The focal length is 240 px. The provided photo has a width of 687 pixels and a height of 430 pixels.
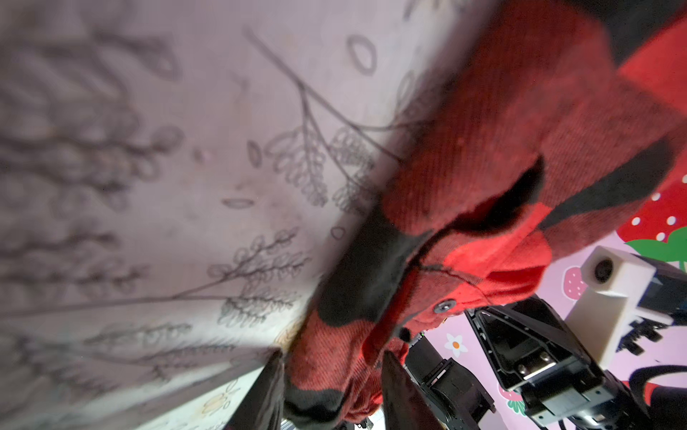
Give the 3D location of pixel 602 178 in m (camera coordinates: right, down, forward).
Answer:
(0.075, -0.012, 0.067)

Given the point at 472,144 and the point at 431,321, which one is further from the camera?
the point at 431,321

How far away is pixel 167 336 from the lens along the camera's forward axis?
1.90 inches

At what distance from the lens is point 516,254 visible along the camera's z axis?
0.09m

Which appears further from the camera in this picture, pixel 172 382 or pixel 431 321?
pixel 431 321

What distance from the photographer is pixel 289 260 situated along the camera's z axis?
0.185 ft

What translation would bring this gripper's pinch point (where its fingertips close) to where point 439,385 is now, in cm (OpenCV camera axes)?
(17.9, 20.7, 31.3)

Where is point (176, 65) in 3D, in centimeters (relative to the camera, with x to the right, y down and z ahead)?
(-1.7, -1.6, 2.5)

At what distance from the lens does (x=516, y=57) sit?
1.53 inches

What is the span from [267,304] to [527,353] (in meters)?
0.24

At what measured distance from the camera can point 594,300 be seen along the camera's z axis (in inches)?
7.40

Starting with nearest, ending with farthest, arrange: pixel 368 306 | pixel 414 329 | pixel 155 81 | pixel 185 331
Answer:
pixel 155 81 < pixel 185 331 < pixel 368 306 < pixel 414 329

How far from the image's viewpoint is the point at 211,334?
0.06 metres

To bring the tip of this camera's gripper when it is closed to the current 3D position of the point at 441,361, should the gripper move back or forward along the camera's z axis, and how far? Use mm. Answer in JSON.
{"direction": "forward", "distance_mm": 352}

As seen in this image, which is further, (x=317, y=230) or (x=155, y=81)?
(x=317, y=230)

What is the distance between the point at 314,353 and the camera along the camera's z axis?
8.3cm

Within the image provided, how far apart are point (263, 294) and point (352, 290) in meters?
0.02

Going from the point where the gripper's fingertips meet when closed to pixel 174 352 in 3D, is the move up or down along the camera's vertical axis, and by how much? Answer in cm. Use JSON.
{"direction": "up", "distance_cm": 2.4}

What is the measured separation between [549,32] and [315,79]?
1.47 inches

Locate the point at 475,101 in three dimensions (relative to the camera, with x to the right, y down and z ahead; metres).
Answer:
(0.024, -0.020, 0.042)

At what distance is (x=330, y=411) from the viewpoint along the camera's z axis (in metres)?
0.10

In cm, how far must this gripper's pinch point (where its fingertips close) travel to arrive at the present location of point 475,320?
21.3

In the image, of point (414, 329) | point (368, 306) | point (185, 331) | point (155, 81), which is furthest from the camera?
point (414, 329)

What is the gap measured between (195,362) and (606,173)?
0.391 feet

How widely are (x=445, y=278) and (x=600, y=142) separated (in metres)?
0.05

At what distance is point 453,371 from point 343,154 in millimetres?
493

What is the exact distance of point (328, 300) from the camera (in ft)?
0.25
